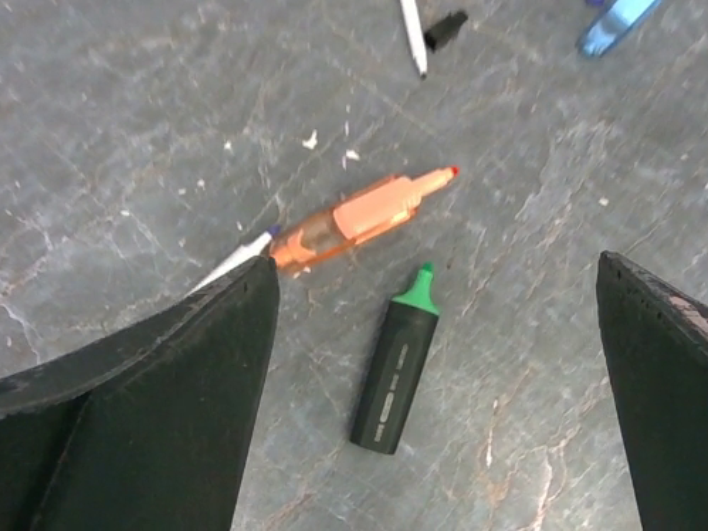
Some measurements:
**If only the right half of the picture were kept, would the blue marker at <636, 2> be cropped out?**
no

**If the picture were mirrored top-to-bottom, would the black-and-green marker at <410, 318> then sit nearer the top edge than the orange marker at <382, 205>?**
yes

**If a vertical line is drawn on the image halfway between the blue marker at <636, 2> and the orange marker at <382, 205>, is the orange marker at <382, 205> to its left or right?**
left

